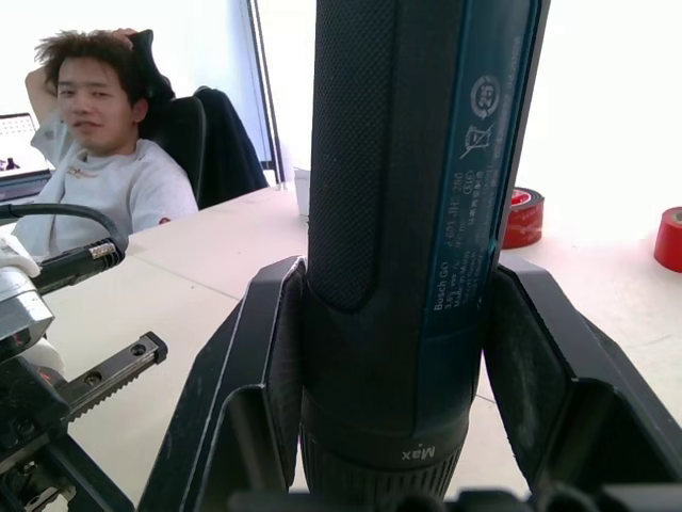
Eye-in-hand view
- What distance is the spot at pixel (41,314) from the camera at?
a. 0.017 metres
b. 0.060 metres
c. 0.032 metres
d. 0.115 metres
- d.
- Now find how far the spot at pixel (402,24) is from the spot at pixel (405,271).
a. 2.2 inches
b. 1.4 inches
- b.
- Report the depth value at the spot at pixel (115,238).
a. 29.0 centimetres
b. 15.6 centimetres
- b.
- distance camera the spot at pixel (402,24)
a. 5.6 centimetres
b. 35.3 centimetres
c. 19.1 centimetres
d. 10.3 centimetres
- a.
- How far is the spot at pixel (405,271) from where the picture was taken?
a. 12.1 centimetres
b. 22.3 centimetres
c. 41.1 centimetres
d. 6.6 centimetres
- d.
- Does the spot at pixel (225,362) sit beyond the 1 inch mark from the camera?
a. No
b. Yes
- b.
